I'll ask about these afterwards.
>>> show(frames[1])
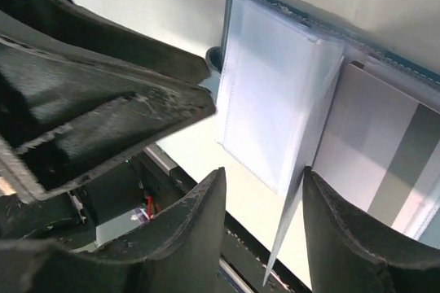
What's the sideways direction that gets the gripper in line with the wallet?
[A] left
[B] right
[B] right
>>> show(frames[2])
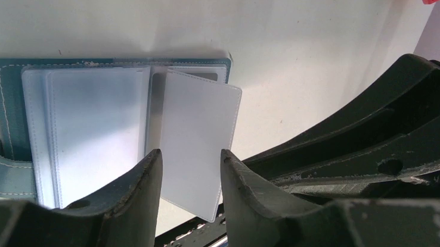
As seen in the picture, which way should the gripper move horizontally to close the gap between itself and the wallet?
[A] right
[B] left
[B] left
